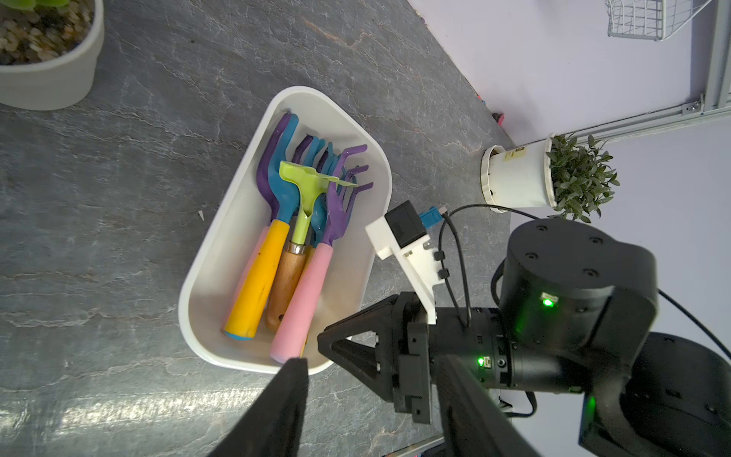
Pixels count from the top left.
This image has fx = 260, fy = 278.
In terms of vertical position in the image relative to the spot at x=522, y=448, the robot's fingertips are further up.
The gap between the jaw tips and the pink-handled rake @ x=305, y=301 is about 155 mm.
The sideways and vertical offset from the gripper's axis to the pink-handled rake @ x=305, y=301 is 59 mm left and 78 mm down.
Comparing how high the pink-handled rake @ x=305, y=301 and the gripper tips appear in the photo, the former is higher.
